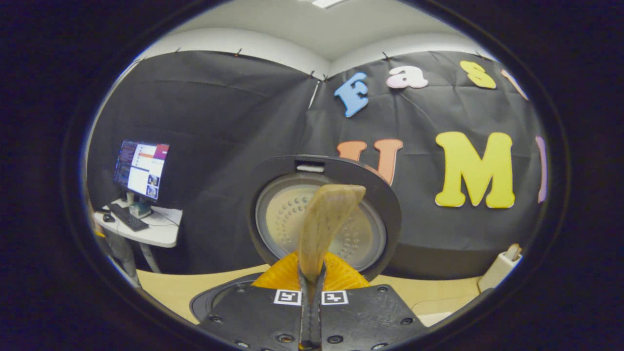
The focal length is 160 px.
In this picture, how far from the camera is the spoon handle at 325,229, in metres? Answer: Its depth is about 0.095 metres.
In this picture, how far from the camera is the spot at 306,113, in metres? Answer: Its depth is about 1.041 metres.
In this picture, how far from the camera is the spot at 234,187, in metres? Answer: Its depth is about 0.852 metres.
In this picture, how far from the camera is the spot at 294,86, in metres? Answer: Its depth is about 0.958 metres.
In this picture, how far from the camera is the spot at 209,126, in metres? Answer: Its depth is about 0.796 metres.
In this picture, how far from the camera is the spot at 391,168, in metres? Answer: Its depth is about 0.644 metres.
